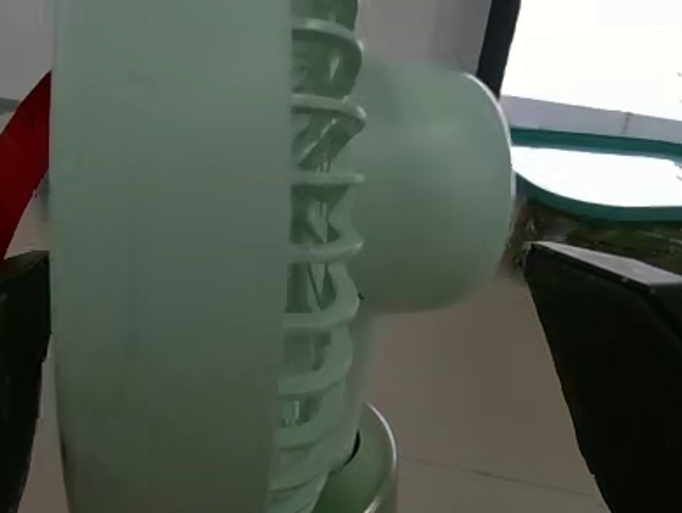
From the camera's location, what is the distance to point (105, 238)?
0.205 feet

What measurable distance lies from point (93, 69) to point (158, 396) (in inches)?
1.27

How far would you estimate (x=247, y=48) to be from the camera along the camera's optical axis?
6.5 centimetres

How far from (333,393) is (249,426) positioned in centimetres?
1.9

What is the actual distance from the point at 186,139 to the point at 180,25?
1.1 centimetres

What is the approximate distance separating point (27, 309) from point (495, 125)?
0.270 ft

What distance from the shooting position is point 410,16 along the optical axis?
70.9cm

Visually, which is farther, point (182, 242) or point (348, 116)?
point (348, 116)

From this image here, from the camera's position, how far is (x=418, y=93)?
4.64 inches

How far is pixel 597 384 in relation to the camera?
3.45 inches

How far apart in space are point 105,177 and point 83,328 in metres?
0.014

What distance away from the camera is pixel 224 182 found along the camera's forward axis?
0.212ft

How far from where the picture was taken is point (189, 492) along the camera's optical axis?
72 mm

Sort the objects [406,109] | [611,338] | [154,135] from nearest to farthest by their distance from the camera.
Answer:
1. [154,135]
2. [611,338]
3. [406,109]

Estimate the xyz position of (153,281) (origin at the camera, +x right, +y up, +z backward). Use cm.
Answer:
(-1.8, -0.2, -6.4)

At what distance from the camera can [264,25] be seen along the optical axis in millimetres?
66

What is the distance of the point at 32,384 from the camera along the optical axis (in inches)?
3.21

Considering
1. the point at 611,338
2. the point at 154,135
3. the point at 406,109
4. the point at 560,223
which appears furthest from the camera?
the point at 560,223

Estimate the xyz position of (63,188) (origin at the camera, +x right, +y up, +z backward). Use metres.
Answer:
(-0.026, 0.006, -0.062)

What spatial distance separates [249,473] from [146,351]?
0.018 m

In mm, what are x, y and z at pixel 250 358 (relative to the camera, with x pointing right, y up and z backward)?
(-9, -10, -68)

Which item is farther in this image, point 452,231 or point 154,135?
point 452,231
